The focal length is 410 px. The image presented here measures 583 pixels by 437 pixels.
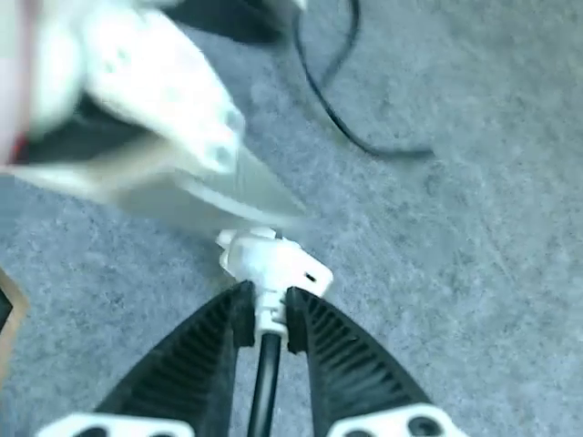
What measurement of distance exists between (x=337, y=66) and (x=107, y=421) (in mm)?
209

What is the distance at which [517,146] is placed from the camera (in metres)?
0.24

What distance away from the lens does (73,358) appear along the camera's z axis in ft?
0.64

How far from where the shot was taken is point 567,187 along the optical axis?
23.7 centimetres

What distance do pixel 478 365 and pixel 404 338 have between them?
42 mm

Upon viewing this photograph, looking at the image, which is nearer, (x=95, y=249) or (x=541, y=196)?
(x=95, y=249)

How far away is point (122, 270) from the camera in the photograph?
0.666 feet

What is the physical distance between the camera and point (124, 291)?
20.2 cm

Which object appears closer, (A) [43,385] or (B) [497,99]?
(A) [43,385]

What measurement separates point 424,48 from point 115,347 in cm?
23.2

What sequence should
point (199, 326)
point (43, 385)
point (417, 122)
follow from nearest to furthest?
point (199, 326)
point (43, 385)
point (417, 122)

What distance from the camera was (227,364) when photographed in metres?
0.10

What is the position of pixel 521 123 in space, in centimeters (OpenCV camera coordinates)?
(12.8, -5.6, 24.0)

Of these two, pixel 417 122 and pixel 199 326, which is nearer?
pixel 199 326

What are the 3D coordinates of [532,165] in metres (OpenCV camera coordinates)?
(0.132, -0.031, 0.237)

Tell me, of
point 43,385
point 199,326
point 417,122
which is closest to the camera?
point 199,326

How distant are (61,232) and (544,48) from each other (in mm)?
292

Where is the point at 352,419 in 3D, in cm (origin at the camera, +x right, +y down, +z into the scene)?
(1.0, 3.8, 7.9)

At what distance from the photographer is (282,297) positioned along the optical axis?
129mm

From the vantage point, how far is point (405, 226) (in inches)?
8.76

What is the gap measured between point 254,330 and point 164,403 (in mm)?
44

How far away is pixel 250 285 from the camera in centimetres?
12.8

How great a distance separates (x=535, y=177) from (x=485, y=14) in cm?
10.4
